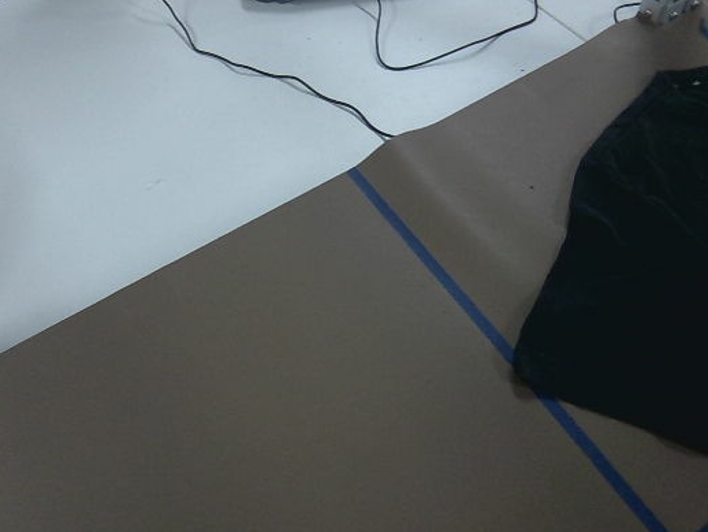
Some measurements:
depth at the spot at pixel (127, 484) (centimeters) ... 45.7
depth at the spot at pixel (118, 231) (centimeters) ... 71.2
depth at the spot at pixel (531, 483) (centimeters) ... 43.5
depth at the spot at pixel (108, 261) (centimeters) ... 69.0
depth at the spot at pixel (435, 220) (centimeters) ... 55.9
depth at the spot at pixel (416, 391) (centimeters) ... 47.8
